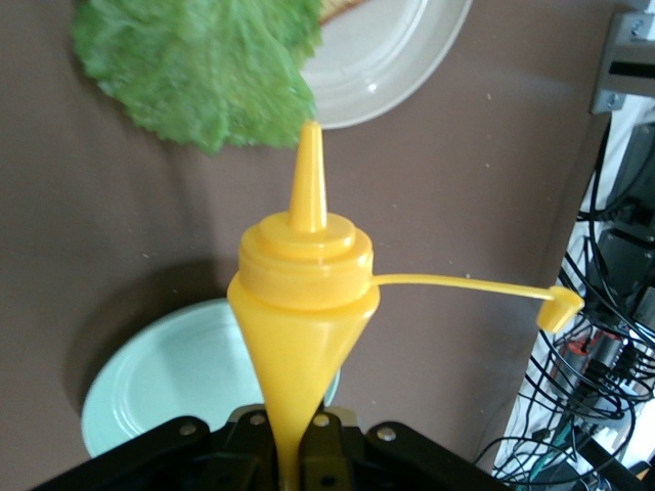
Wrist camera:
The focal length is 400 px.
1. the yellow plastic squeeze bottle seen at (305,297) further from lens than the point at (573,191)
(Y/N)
N
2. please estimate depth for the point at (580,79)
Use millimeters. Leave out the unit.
359
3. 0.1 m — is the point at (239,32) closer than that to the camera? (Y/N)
N
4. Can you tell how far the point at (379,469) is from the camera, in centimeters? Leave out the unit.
10.6
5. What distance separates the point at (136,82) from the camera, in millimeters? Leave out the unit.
185
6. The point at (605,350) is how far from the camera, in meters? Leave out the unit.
0.710
